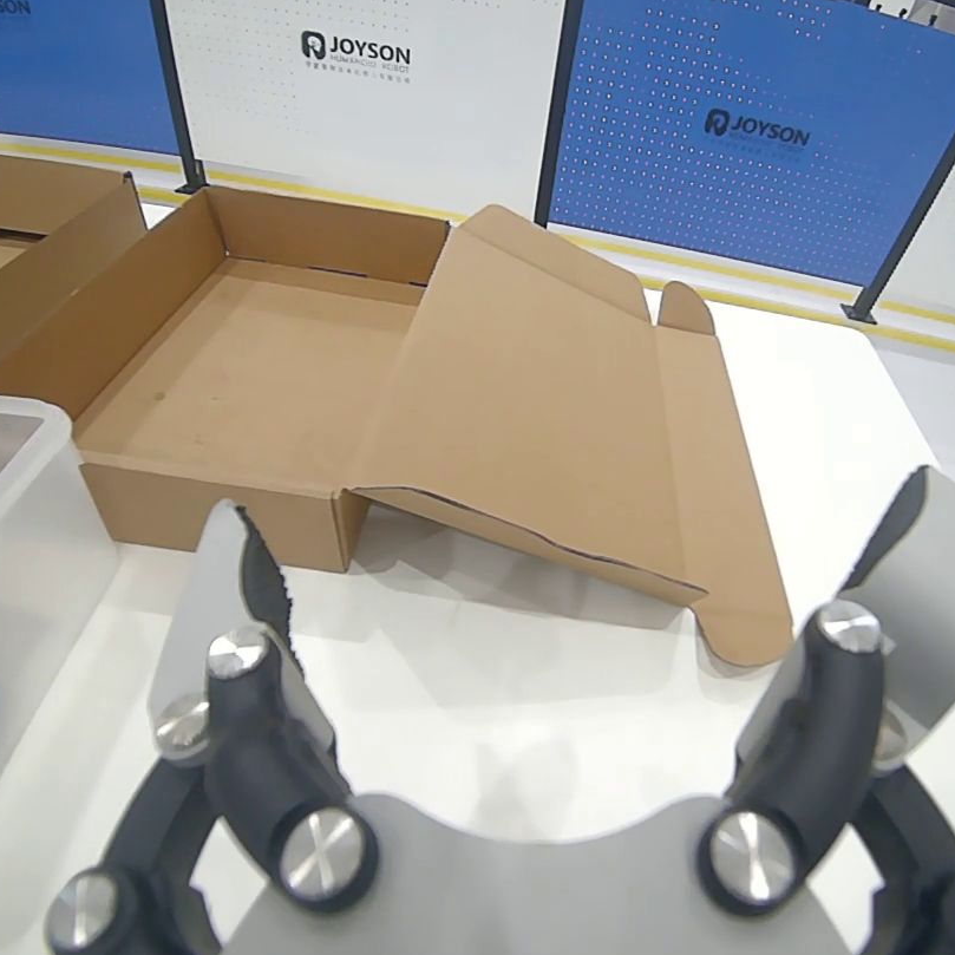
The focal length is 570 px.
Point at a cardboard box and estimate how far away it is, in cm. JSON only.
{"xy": [269, 354], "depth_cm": 42.8}
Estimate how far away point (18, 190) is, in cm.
45.8
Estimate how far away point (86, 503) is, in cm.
25.6
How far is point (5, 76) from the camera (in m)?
2.111
